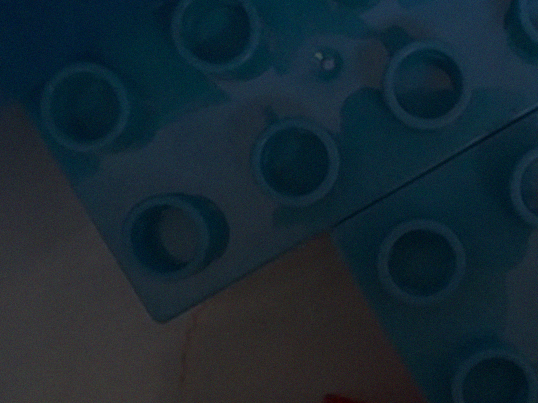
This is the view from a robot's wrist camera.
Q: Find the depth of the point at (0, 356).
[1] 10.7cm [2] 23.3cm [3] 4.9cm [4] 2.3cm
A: 1
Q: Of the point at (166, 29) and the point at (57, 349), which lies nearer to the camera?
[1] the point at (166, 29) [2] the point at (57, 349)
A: 1
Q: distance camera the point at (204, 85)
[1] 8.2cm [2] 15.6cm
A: 1
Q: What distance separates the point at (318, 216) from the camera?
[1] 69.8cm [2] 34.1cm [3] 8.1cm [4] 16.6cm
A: 3
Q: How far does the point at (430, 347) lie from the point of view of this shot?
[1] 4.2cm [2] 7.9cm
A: 2
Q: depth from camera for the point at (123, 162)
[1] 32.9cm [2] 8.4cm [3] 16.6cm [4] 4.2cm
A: 2
